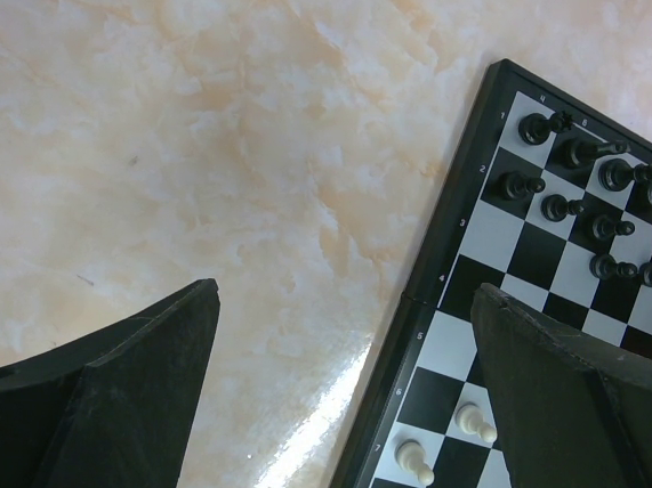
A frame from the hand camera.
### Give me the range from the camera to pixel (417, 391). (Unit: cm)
23.9 centimeters.

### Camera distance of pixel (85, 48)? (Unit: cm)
20.5 centimeters.

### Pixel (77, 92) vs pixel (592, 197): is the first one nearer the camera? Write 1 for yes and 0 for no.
1

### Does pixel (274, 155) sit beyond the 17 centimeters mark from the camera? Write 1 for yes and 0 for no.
1

